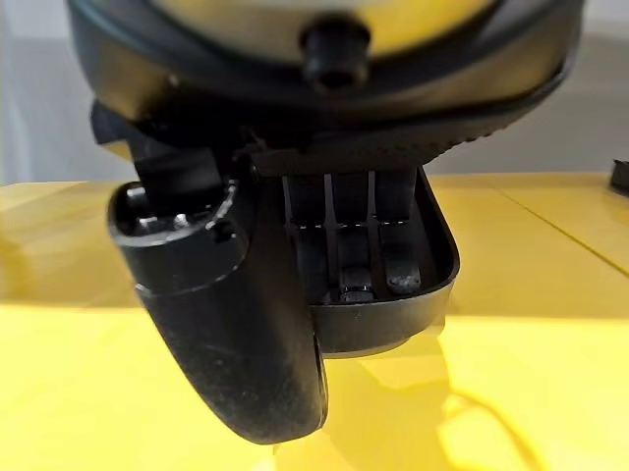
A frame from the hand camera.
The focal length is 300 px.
What's the camera depth reading for point (290, 357) in centimetres?
The range from the camera to point (290, 357) is 7.8 centimeters.
From where this photo was taken, how far away is point (204, 171) in centimetres?
The distance between the lens and point (204, 171) is 6.0 centimeters.
How far is point (338, 46) from me, looking through this camera in centimetres?
The distance between the lens and point (338, 46) is 4.7 centimeters.
Point (348, 54) closer than point (253, 391)?
yes
please estimate depth for point (375, 158)
Give it in centimetres.
From the lens, point (375, 158) is about 6.9 centimeters away.
From this vantage point, how far off is point (261, 340) in centimetres?
The z-distance from the camera to point (261, 340) is 7.4 centimeters.
Let me check the distance from point (375, 158) to point (348, 54). Give it in centimetres.
Going straight from point (375, 158) to point (348, 54) covers 2.6 centimeters.
If I drew a straight line from point (204, 171) to point (290, 357), how long would it be in centimetres?
Measured point to point, point (204, 171) and point (290, 357) are 5.1 centimeters apart.
